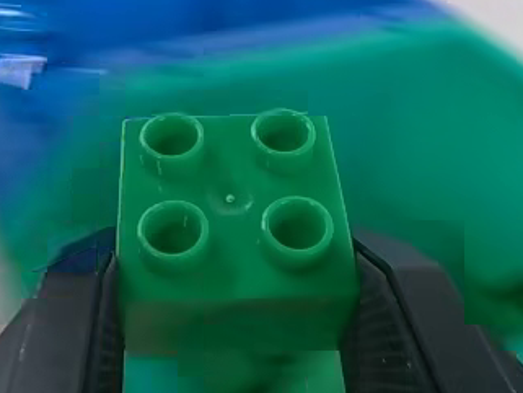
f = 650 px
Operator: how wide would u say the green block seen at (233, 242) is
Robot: 3.1 centimetres
